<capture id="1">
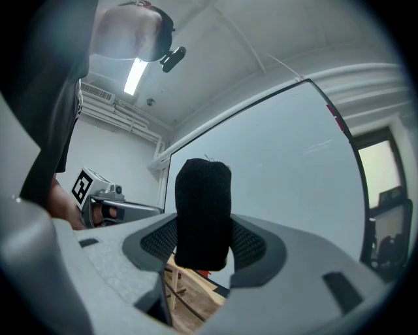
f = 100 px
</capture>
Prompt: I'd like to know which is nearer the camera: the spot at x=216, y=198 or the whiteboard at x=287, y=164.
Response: The spot at x=216, y=198

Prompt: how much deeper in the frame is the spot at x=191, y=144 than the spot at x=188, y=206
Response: 0.711 m

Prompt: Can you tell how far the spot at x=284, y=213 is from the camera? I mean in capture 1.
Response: 0.264 m

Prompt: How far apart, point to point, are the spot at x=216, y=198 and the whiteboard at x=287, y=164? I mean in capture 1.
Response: 0.347 m

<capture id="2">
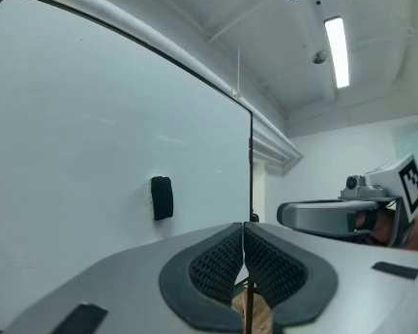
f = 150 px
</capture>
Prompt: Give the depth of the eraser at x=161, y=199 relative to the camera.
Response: 0.408 m

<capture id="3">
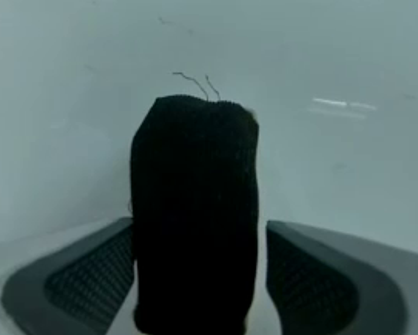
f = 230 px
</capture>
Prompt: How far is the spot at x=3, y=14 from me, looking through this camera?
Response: 0.183 m

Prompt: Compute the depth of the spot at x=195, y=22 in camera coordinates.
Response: 0.152 m

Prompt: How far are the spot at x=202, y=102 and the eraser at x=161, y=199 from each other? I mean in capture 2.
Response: 0.405 m

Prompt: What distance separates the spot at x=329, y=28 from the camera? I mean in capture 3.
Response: 0.140 m

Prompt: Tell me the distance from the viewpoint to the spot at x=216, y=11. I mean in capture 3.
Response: 0.149 m

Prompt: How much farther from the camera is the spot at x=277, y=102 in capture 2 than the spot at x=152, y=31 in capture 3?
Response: 2.924 m

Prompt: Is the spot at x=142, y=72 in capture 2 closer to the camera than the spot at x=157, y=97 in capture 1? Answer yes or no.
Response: Yes

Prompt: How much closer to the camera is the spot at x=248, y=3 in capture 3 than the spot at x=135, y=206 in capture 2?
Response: 0.242 m

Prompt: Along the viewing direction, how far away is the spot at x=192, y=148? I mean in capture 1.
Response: 0.769 m

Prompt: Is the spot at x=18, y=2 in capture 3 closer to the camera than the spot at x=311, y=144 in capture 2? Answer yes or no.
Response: Yes

